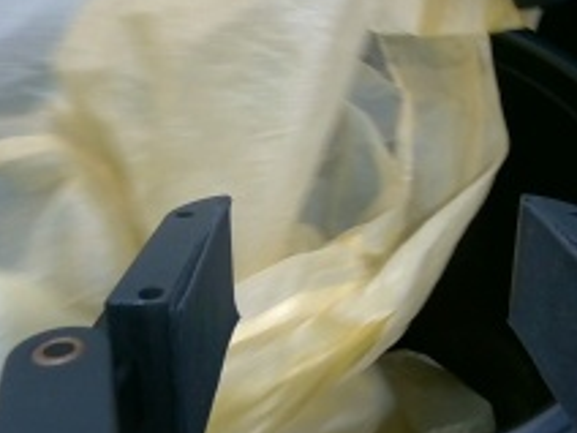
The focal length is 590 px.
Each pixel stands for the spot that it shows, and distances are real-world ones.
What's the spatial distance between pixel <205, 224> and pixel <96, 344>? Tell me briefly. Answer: Looks like 1.1 inches.
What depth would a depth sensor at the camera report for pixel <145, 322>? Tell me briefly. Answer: The camera is 2.8 inches from pixel <145, 322>.
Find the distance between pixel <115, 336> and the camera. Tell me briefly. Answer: Around 2.8 inches.
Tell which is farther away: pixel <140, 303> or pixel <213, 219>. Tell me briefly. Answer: Pixel <213, 219>, by depth.
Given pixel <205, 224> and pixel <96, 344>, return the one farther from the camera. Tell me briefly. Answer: Pixel <205, 224> lies farther out.
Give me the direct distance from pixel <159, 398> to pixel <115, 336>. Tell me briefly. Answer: Just about 0.4 inches.
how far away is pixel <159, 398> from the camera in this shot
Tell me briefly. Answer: Its depth is about 2.9 inches.
